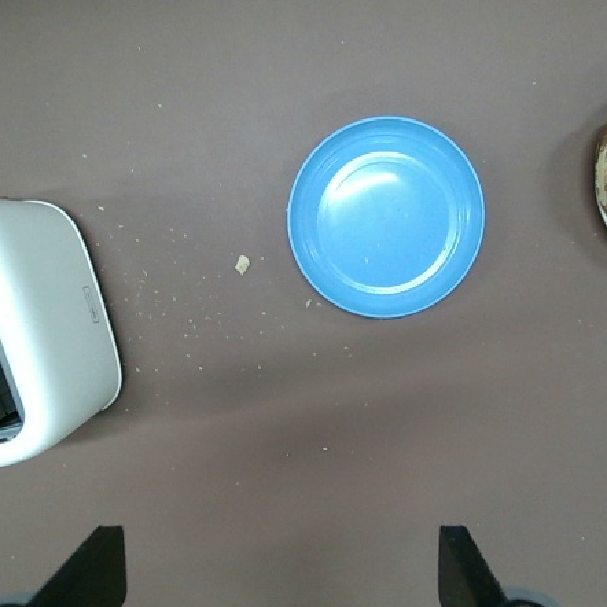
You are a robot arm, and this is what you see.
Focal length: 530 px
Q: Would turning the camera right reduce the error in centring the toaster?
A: no
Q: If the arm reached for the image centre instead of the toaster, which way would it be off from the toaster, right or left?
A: right
